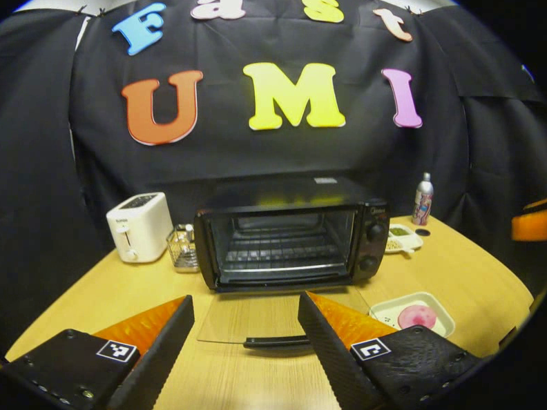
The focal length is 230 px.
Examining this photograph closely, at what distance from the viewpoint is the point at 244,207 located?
33.5 centimetres

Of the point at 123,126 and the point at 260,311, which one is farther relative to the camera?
the point at 123,126

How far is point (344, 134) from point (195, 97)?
0.51 m

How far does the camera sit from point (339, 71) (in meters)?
0.64

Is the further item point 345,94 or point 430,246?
point 345,94

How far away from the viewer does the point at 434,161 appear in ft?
2.40

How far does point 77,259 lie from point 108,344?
0.78m

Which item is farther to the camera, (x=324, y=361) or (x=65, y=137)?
(x=65, y=137)

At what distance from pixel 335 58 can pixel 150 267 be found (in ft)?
3.19

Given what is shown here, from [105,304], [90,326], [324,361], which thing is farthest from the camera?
[105,304]

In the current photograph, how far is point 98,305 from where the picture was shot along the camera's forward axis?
28.8 cm

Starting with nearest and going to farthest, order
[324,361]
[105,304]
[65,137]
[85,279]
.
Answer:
1. [324,361]
2. [105,304]
3. [85,279]
4. [65,137]

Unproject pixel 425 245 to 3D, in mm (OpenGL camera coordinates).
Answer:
(409, -118, -476)

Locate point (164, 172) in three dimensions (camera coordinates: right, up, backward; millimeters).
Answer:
(-351, 122, -643)

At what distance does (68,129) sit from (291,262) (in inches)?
33.32

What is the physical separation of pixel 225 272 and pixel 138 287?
0.654ft

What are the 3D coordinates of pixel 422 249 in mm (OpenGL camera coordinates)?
(385, -126, -462)

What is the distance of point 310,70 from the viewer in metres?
0.63

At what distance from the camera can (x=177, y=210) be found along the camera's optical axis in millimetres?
679

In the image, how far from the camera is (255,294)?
374mm

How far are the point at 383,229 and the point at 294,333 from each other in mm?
231

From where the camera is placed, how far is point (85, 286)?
0.33m

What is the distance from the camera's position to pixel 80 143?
53.4cm
